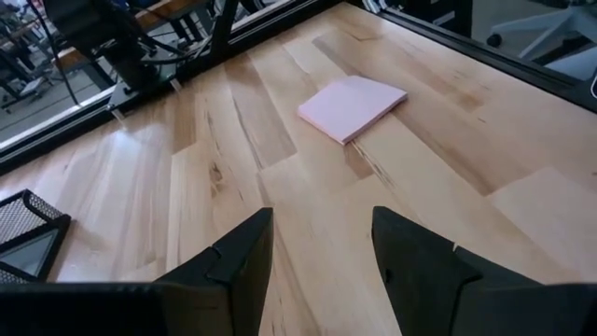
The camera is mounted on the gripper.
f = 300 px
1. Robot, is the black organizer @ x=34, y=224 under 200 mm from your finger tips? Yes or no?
no
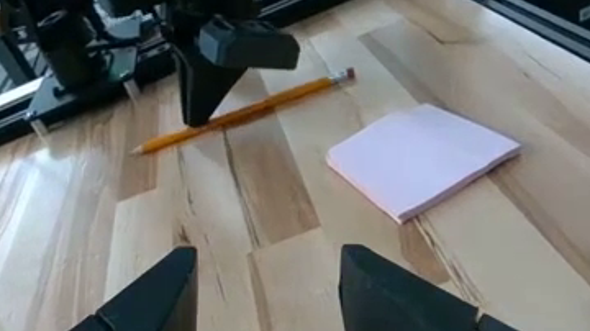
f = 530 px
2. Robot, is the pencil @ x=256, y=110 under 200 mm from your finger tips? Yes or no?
no
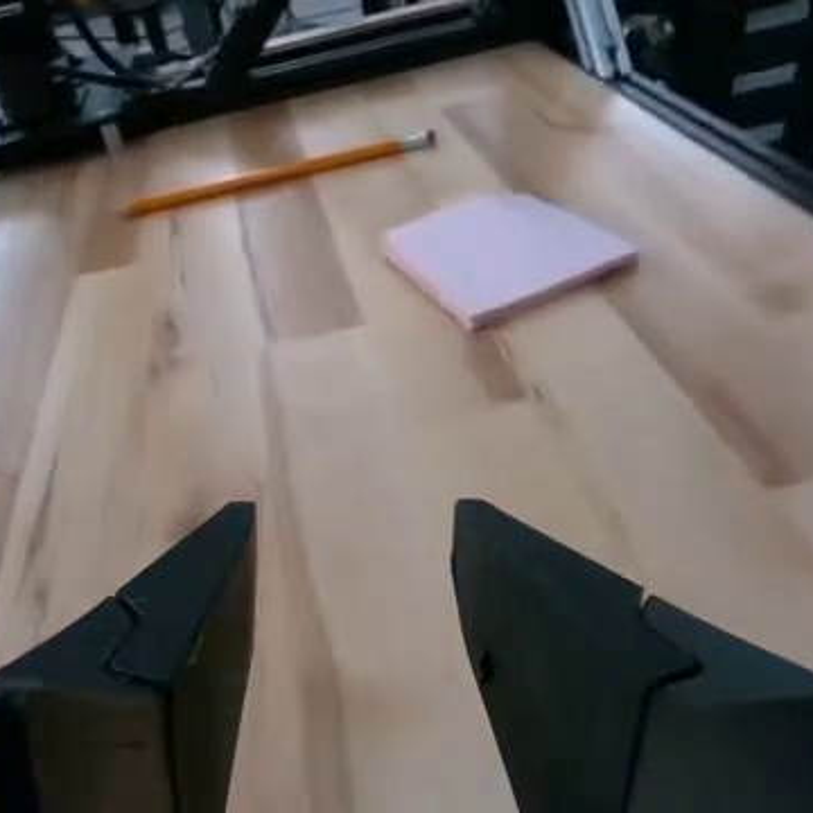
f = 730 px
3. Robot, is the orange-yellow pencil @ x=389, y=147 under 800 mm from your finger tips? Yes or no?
yes
